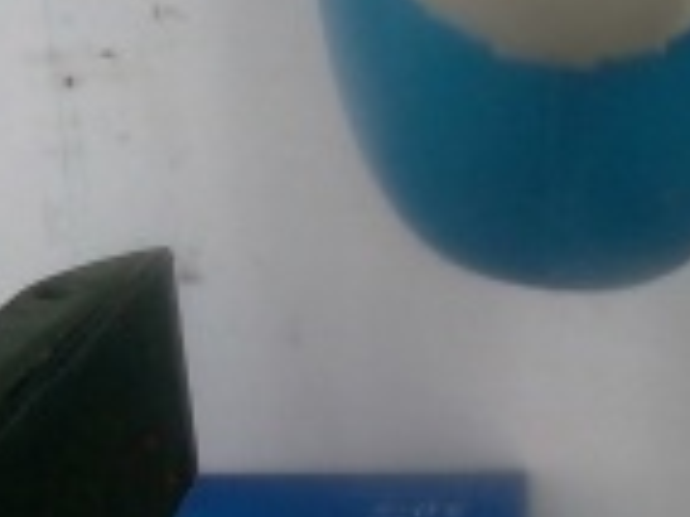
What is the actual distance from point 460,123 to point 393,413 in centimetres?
30.1

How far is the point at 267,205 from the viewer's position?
37.0 cm

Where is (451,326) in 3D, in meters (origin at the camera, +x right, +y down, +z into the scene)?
(0.038, 0.024, 0.369)

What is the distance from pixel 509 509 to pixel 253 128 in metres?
0.155

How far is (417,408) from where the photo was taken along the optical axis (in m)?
0.379

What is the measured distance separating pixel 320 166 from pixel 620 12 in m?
0.290

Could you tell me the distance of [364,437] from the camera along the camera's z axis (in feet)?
1.268

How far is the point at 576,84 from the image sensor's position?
7.9cm

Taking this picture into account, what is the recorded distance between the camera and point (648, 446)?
367 millimetres

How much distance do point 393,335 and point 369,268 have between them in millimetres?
26

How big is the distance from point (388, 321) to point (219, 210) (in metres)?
0.069

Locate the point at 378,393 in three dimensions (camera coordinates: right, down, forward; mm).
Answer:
(14, 48, 381)

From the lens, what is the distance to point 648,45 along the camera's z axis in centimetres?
7.5

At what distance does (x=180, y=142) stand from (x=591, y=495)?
0.191 metres

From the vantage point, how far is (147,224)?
0.381 m

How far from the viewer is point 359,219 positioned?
36.4 centimetres

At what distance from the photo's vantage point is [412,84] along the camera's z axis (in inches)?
3.43

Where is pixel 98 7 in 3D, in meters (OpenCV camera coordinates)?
(-0.079, -0.083, 0.363)
